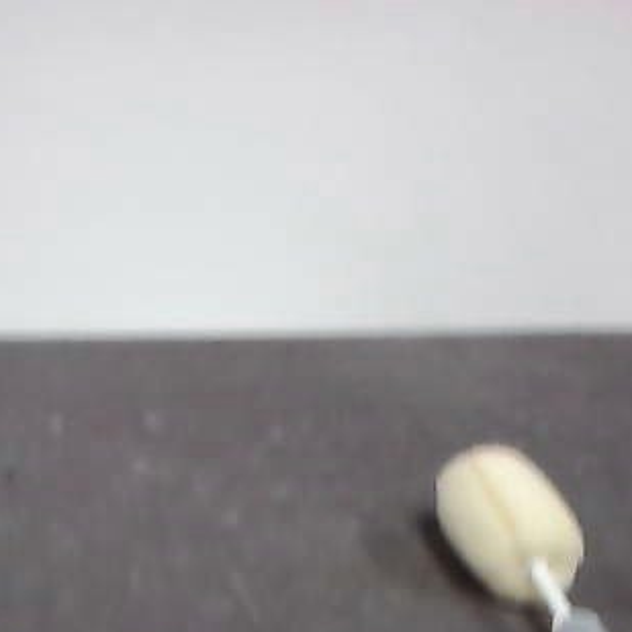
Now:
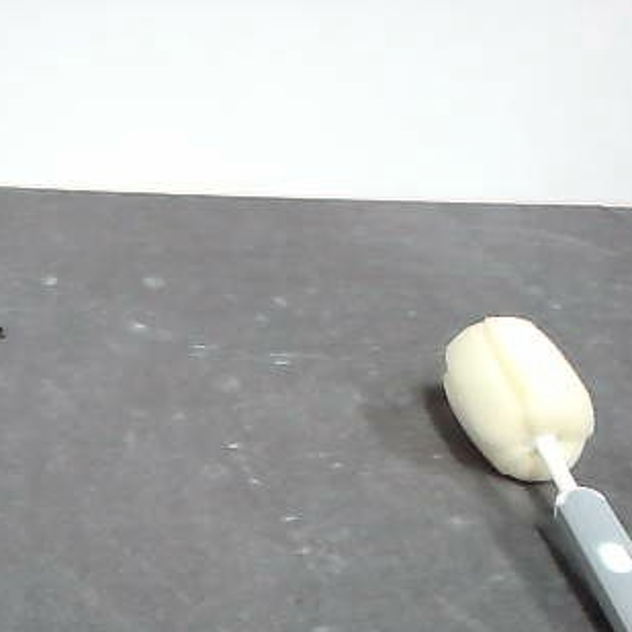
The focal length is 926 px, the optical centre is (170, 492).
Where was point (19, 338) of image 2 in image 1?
[26, 482]
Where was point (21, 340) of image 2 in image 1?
[28, 484]
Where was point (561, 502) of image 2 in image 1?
[558, 626]
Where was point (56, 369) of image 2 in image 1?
[62, 510]
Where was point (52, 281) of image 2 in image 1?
[57, 425]
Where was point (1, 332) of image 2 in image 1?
[8, 477]
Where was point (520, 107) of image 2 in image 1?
[494, 245]
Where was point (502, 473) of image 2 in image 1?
[498, 599]
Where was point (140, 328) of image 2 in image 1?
[142, 467]
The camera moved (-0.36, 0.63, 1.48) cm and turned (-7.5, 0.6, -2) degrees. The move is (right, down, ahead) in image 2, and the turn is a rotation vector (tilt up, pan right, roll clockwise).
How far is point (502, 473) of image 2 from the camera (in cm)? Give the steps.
Same point in image 1: (498, 599)
Lens distortion: small
Corrected for the turn = (498, 599) rotated by (7.5, -0.6, 2) degrees = (483, 488)
Parallax in x = 483 - 502 = -19 px
Pixels from centre = 483 - 170 = 313 px
Depth = (focal length · move right - pixels from centre · move ahead) / parallax = (926 · (-0.36) - 313 · 1.48) / (-19) = (-333.36 - 463.24) / (-19) = -796.6 / (-19) = 41.9 cm
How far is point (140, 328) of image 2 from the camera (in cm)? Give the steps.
Same point in image 1: (142, 467)
Lens distortion: small
Corrected for the turn = (142, 467) rotated by (7.5, -0.6, 2) degrees = (135, 343)
Parallax in y = 343 - 328 = 15 px
Pixels from centre = 343 - 492 = -149 px
Depth = (focal length · move down - pixels from centre · move ahead) / parallax = (926 · 0.63 - (-149) · 1.48) / 15 = (583.38 - (-220.52)) / 15 = 803.9 / 15 = 53.6 cm
